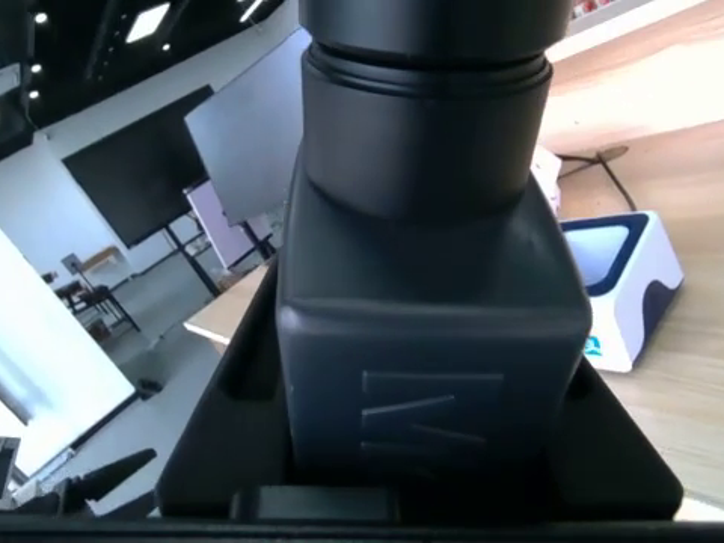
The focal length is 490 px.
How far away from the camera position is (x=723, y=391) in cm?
31.0

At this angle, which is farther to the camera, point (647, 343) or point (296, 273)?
point (647, 343)

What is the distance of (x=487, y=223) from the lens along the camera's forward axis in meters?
0.07

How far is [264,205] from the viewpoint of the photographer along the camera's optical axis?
117.5cm

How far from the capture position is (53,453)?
3442 millimetres

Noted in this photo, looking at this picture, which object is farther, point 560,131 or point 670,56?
point 560,131

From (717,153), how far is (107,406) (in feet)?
13.29

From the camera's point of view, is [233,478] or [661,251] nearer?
[233,478]

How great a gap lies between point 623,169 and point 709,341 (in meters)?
0.35

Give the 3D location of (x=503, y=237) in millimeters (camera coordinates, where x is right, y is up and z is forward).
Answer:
(18, 4, 66)

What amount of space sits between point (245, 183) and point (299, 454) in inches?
45.44

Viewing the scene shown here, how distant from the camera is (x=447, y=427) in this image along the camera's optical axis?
6.7 centimetres

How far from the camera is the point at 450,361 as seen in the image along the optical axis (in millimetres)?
59

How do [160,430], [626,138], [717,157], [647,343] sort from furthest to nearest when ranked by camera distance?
[160,430], [626,138], [717,157], [647,343]

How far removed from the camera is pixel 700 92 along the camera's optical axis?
61.4cm

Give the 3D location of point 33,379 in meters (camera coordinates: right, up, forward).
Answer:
(-2.270, -0.748, 3.399)

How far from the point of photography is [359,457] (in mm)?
71

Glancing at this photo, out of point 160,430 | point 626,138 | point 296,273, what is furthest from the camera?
point 160,430

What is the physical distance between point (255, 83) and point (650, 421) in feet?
3.18

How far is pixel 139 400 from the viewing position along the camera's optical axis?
12.690ft

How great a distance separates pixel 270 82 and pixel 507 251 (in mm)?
1059

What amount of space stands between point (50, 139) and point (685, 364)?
5858 millimetres

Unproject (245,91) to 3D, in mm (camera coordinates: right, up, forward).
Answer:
(-253, 388, 1074)
